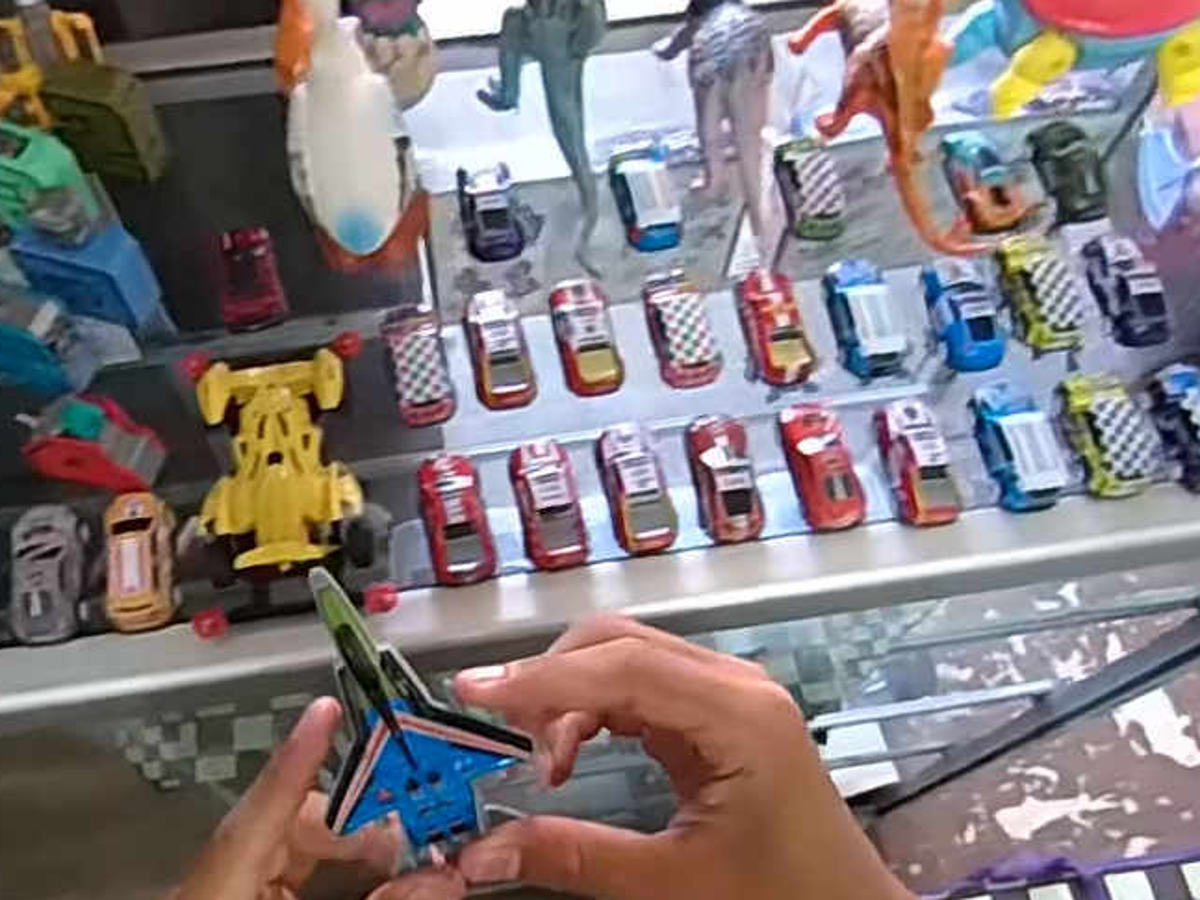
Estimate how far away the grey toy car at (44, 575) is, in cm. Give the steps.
Edge pixels: (49, 504), (47, 645)
Actual size ≈ 6.3 cm
Size in the image = √((49 - 47)² + (645 - 504)²) = 141 px
Focal length ≈ 1050 px
Depth = focal length × actual size / size in the image = 1050 × 6.3 / 141 = 46.9 cm
